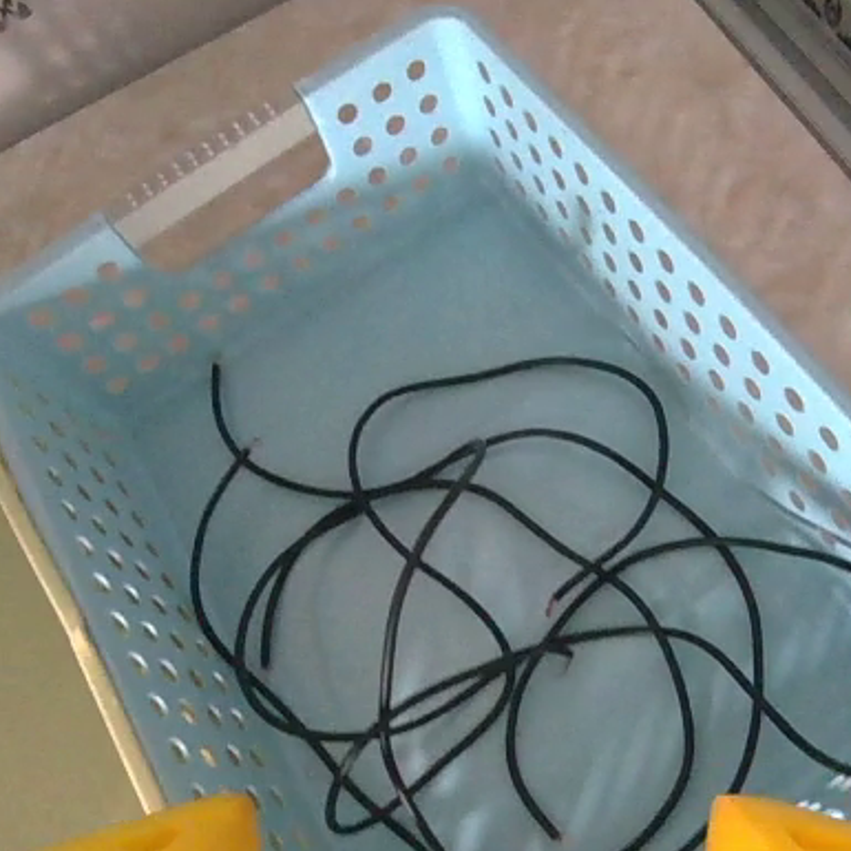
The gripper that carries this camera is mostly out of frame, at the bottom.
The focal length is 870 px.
- Identify whether the blue basket near column 58, row 458 is left or right of the gripper in the image. Return JSON.
- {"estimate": "left"}
- Looking down the gripper's axis, how far ahead of the tips is the blue basket near column 58, row 458 in cm? Return JSON.
- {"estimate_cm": 20.2}
